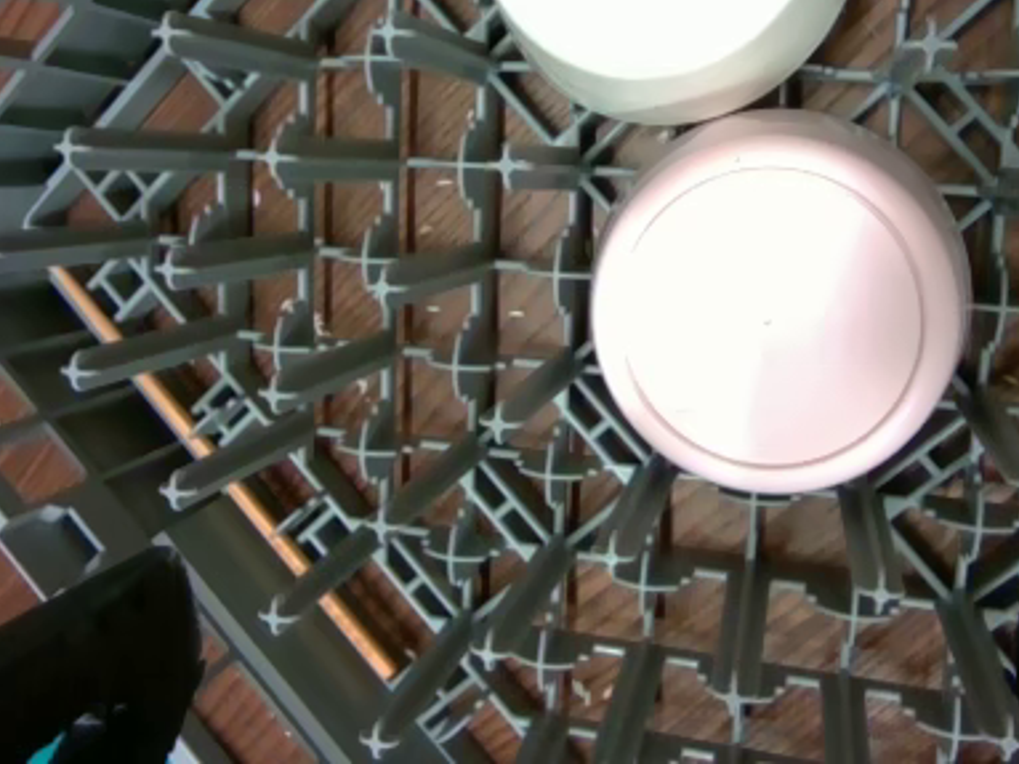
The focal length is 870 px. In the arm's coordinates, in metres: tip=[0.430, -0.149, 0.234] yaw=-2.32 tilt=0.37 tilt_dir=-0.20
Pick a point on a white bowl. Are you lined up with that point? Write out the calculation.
White bowl: pixel (780, 310)
Spot straight below the gripper: (710, 348)
Error right in the image ~ 0.018 m
Error up in the image ~ 0.011 m
Image right, in the arm's axes = (cos(yaw), sin(yaw)) = (cos(-2.32), sin(-2.32)) = (-0.681, -0.732)
Image up, in the arm's axes = (-sin(yaw), cos(yaw)) = (0.732, -0.681)
Move = error right * image right + error up * image up = 0.018 * (-0.681, -0.732) + 0.011 * (0.732, -0.681) = (-0.004, -0.021) m
New position = tip + move = (0.430, -0.149) + (-0.004, -0.021) = (0.426, -0.170) m
Length of the move = sqrt((-0.004)**2 + (-0.021)**2) = 0.021 m
Lined up (within 0.02 m)? 0.021 >= 0.02, so no
